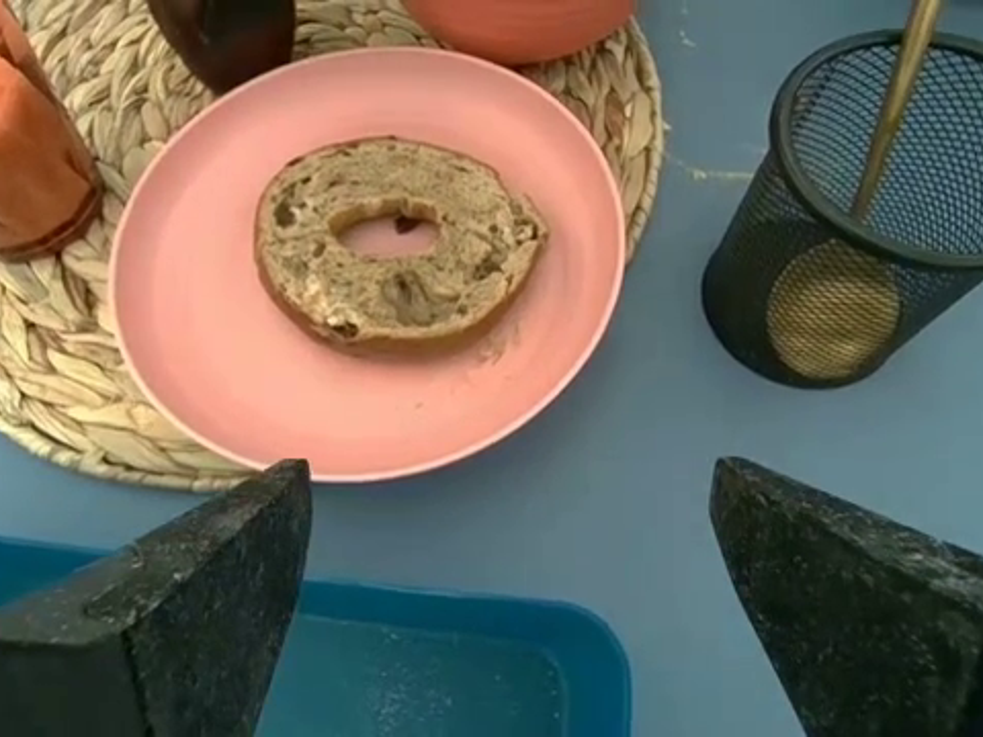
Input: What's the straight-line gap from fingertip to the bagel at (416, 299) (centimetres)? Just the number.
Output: 14.6
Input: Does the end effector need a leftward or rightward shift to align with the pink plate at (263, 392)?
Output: left
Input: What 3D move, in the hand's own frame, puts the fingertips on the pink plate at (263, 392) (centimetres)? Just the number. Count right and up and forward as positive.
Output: (-8.8, -3.7, 13.9)
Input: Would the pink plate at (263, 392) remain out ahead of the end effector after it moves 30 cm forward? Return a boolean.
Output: false
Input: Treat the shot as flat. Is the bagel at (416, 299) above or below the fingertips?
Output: above
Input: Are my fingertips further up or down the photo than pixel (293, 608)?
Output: up
